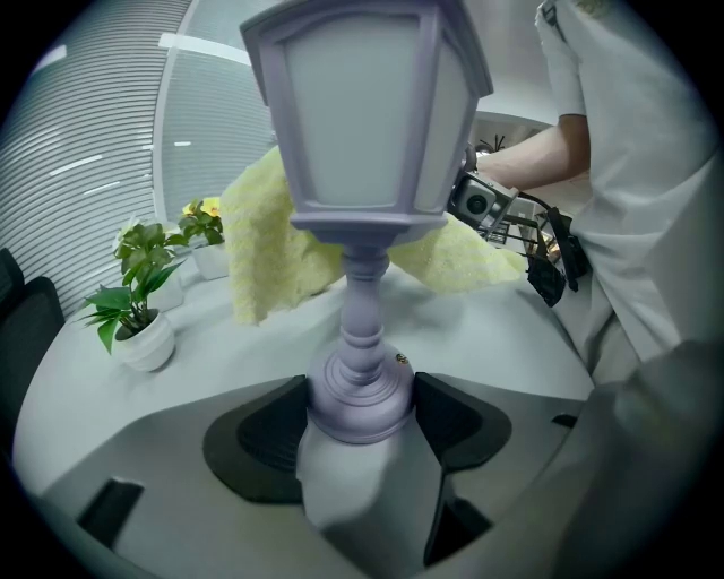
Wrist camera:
(1) From the camera's point of view, is the lamp at pixel (360,171) more than 0.013 metres away?
a. Yes
b. No
Solution: a
(2) In this picture, how far from the camera is the spot at (215,387)?
a. 0.047 metres
b. 0.011 metres
c. 0.023 metres
d. 0.098 metres
Solution: d
(3) What distance is there between the lamp at pixel (360,171) and the spot at (287,342)?
a. 0.157 metres
b. 0.107 metres
Solution: a
(4) Less than 0.06 metres from the camera: is that where the spot at (401,386) is?
a. No
b. Yes
Solution: a
